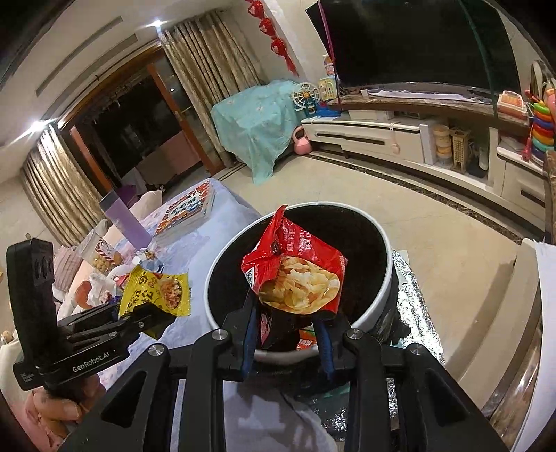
Do you think the spot at pixel (275, 357) or the spot at pixel (401, 97) is closer to the camera?
1. the spot at pixel (275, 357)
2. the spot at pixel (401, 97)
Answer: 1. the spot at pixel (275, 357)
What's the camera's distance to the spot at pixel (211, 411)?
1. 21 mm
2. 42 mm
Answer: 2. 42 mm
How far is the spot at pixel (301, 118) from where the picture was taken?
1. 852 mm
2. 1703 mm
3. 427 mm
4. 213 mm
Answer: 2. 1703 mm
how far away is the spot at pixel (392, 143) from the camera in this shot
1. 547 mm
2. 982 mm
Answer: 2. 982 mm
For the spot at pixel (104, 272) and the spot at pixel (389, 277), which is farther from the camera?
1. the spot at pixel (389, 277)
2. the spot at pixel (104, 272)
Answer: 2. the spot at pixel (104, 272)
What distance is there between the spot at pixel (275, 357) and the spot at pixel (392, 143)?
1. 1208 mm
2. 251 mm
3. 2650 mm
4. 550 mm
Answer: 1. 1208 mm
What is the Euclidean distance between the spot at pixel (104, 272) and the spot at pixel (301, 118)?
1. 1846 mm
2. 1107 mm
3. 664 mm
Answer: 1. 1846 mm
how far is it the spot at pixel (211, 411) to the spot at pixel (389, 277)
1. 629 mm
2. 313 mm
3. 156 mm
Answer: 3. 156 mm
